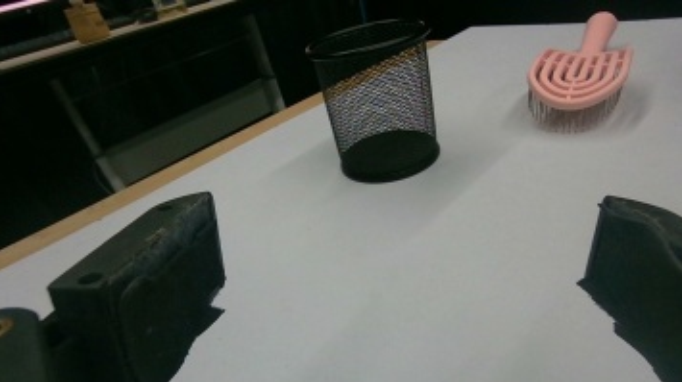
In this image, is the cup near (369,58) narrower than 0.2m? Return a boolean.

True

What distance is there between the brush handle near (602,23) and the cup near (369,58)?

0.308m

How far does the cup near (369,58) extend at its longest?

0.126m

